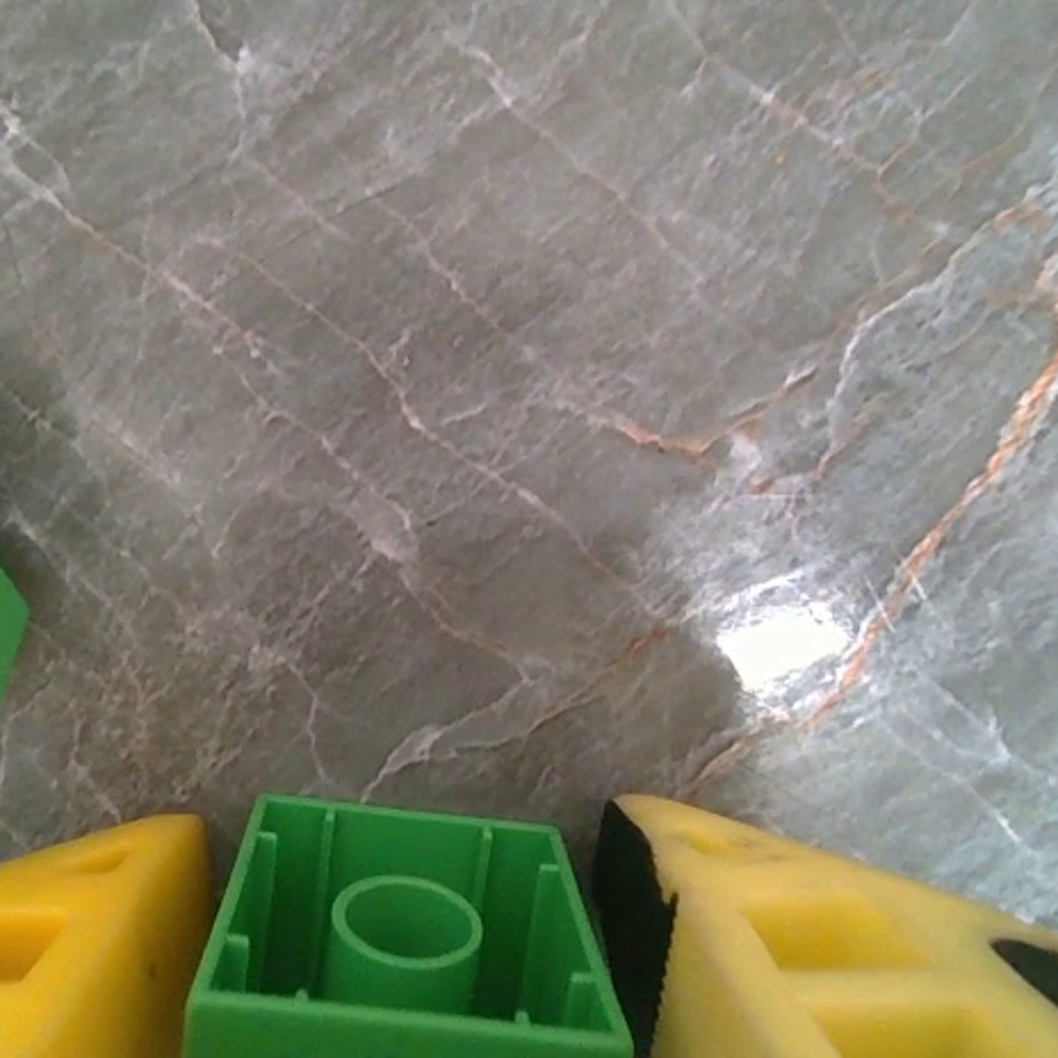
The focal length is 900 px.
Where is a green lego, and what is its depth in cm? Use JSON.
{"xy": [391, 933], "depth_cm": 7.8}
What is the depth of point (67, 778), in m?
0.09
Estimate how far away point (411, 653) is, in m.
0.09
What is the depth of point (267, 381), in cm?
8.6
